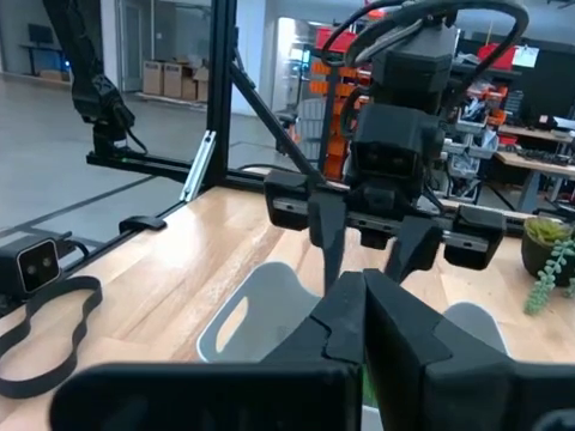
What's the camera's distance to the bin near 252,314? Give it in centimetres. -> 31.6 centimetres.
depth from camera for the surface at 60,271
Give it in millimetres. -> 422 millimetres.
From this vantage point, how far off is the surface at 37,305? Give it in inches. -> 14.7 inches.
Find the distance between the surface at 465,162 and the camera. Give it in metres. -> 2.022 metres.
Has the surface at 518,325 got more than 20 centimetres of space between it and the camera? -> Yes.
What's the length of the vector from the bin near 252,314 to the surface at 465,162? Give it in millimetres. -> 2007 millimetres.
